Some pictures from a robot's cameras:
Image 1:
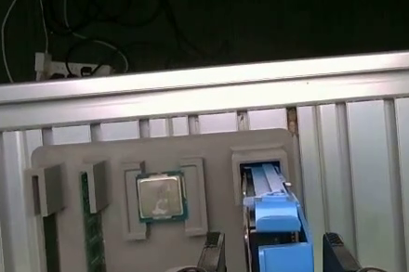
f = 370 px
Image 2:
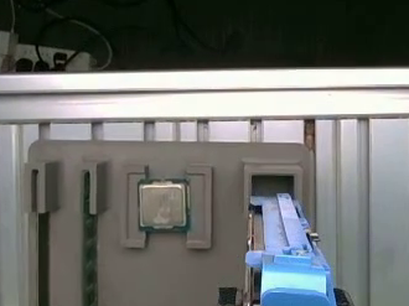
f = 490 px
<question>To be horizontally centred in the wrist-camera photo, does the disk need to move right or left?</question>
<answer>Left.</answer>
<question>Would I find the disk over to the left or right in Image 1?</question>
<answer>Right.</answer>
